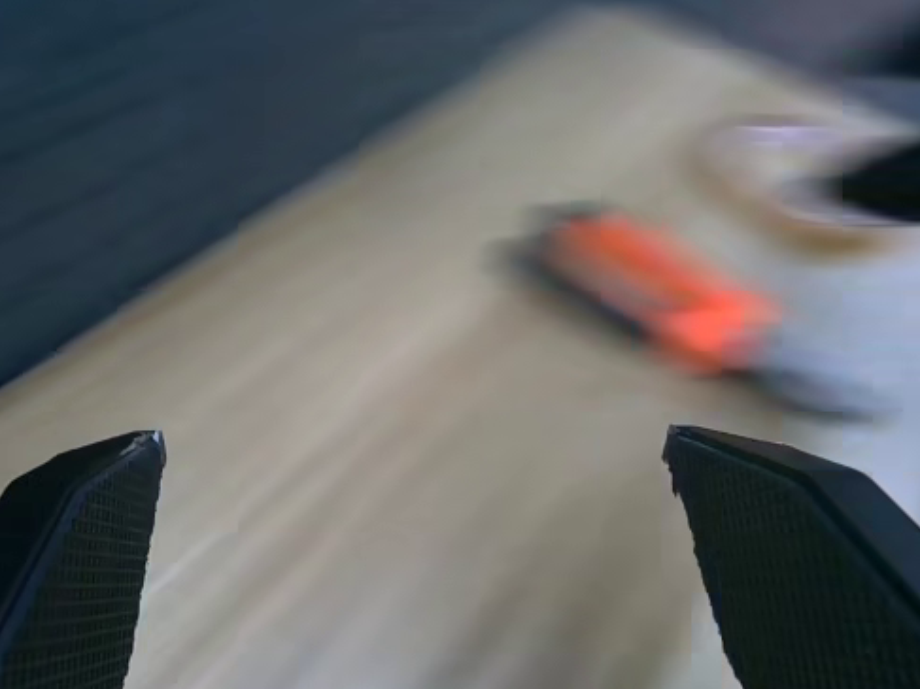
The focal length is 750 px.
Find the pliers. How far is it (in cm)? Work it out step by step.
Location: (660, 289)
Edge pixels: (538, 216), (866, 418)
Size in pixels = √((866 − 538)² + (418 − 216)²) = 385 px
Physical size ≈ 16.3 cm
Depth = focal length × physical size / size in pixels = 750 × 16.3 / 385 = 31.8 cm
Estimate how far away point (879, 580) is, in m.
0.064
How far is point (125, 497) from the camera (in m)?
0.090
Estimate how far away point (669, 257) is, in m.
0.343
